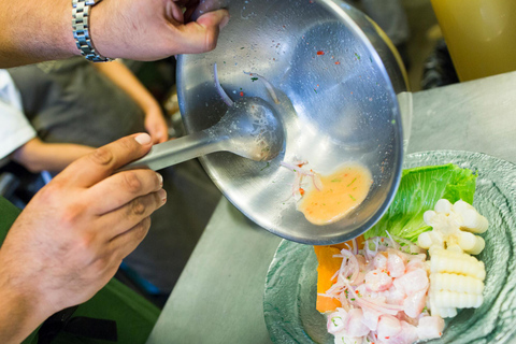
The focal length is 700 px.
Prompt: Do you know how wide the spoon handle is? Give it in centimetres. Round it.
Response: Approx. 2 cm.

